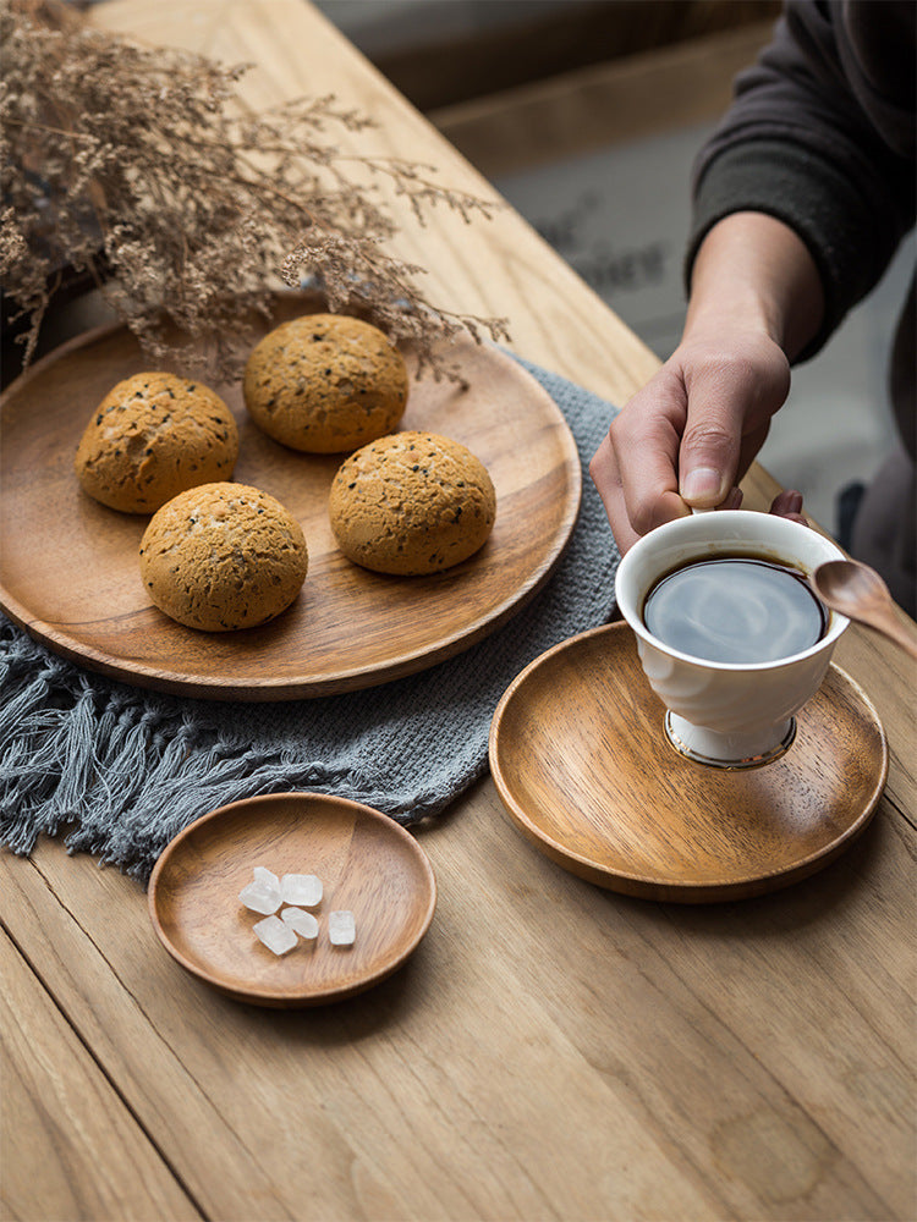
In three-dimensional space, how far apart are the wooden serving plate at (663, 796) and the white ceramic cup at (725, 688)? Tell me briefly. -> The distance is about 6.8 cm.
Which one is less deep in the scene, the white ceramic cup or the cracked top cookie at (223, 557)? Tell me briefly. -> Closer: the white ceramic cup
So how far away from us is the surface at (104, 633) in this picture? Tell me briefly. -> 69.5 cm from the camera.
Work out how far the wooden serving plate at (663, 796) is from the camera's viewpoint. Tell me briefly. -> Estimated at 63.9 cm.
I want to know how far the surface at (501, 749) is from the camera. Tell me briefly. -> Its depth is about 64.9 cm.
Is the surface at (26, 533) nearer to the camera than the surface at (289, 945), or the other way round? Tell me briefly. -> The surface at (289, 945), by the look of it.
